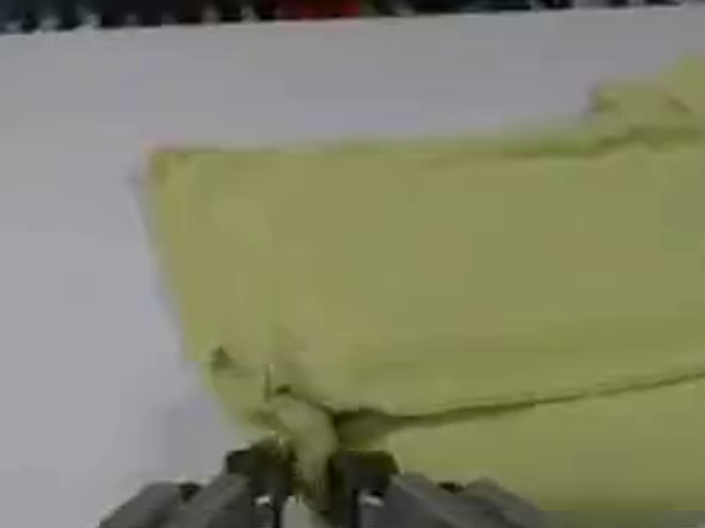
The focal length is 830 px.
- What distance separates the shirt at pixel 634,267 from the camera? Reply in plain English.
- About 381mm.
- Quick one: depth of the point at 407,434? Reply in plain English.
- Maybe 279mm.
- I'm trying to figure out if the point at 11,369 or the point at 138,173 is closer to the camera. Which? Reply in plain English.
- Pretty sure it's the point at 11,369.
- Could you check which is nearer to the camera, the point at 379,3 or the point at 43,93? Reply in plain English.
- The point at 43,93 is closer to the camera.
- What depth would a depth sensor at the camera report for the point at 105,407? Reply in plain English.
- It's 288mm away.
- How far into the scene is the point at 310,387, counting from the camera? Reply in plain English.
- 290mm, roughly.
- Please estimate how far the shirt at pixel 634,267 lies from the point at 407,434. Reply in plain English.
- ~157mm
